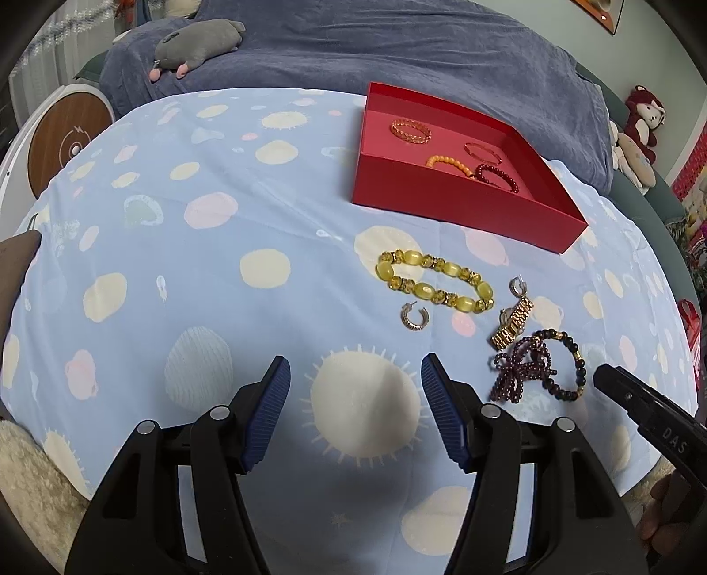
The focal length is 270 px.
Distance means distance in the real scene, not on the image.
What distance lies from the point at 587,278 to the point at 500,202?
161mm

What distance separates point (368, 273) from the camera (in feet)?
0.599

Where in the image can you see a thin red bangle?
[482, 151]

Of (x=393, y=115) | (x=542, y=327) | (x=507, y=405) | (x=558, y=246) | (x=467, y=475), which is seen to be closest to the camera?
(x=467, y=475)

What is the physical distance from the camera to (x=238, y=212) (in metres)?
0.196

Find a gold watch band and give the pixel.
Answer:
(513,327)

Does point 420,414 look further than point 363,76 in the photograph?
No

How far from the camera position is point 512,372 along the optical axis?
150 millimetres

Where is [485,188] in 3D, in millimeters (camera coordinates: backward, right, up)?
(-187, 104, 78)

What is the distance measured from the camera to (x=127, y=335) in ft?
0.421

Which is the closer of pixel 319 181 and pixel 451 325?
pixel 451 325

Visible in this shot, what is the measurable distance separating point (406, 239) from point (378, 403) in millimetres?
123

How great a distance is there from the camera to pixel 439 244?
208 millimetres

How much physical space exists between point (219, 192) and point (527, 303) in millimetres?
276

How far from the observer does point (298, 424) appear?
0.124m

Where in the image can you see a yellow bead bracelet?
(435, 283)

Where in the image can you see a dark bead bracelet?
[570, 367]

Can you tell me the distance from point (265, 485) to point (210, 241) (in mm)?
163

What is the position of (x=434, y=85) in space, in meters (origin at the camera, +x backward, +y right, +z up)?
(-0.695, 0.267, 0.673)

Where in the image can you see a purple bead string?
(522,367)

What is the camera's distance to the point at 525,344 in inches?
6.45

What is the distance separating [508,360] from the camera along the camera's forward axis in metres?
0.156

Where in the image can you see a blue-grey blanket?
(398,49)
